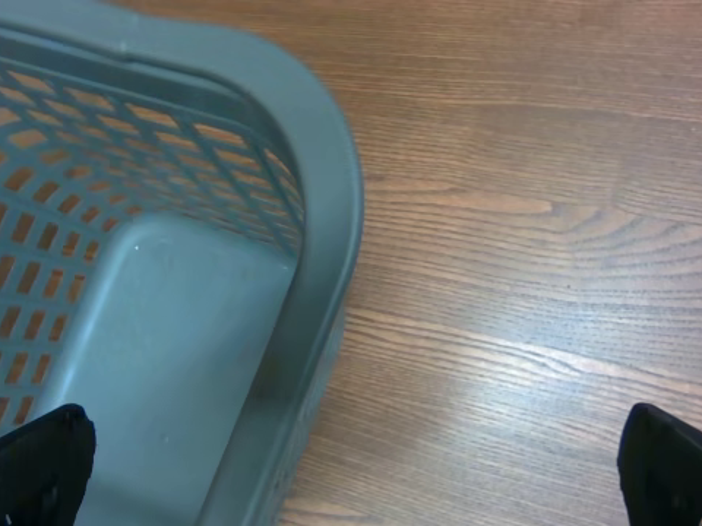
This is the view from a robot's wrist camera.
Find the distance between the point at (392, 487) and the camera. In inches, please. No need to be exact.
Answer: About 15 in
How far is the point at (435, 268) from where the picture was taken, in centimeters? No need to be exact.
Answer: About 41 cm
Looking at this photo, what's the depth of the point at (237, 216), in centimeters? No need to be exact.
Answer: About 36 cm
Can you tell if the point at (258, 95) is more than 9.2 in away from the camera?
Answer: No
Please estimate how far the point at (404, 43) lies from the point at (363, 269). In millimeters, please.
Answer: About 226 mm
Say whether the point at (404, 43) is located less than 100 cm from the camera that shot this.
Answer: Yes
